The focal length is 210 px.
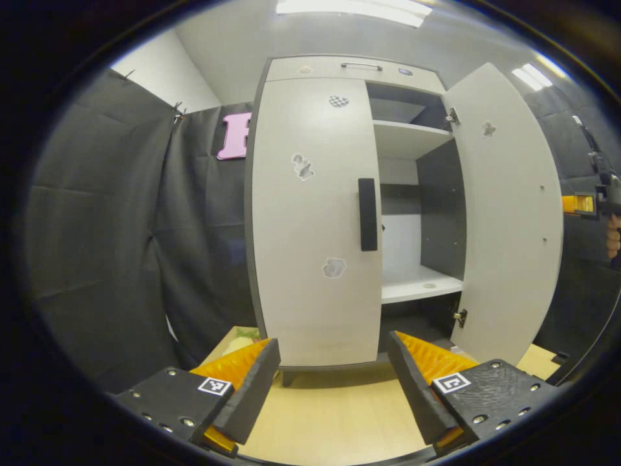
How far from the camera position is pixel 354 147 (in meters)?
0.40

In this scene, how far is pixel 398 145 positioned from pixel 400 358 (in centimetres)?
61.8

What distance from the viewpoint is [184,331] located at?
0.88 m

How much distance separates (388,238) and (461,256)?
283 millimetres

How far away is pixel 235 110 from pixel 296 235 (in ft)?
3.58

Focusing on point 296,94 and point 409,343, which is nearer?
point 409,343

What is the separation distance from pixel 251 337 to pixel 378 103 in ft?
3.02

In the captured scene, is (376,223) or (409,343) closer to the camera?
(409,343)

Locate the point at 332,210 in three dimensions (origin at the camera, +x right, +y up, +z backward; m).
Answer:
(0.043, 0.051, -0.409)

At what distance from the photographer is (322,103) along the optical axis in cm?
39.7

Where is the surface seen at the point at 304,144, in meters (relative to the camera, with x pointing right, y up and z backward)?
(-0.017, 0.214, -0.401)

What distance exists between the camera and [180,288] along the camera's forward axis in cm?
86.5

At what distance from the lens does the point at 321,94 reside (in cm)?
39.6

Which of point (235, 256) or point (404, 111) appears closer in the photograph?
point (404, 111)

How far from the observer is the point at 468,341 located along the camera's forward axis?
36.2 centimetres

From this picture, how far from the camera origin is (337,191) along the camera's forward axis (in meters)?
0.41

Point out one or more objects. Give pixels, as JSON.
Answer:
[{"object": "tabletop", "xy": [332, 421]}, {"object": "pale grey shoe cabinet", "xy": [319, 71]}]

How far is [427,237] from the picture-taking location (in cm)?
64.1
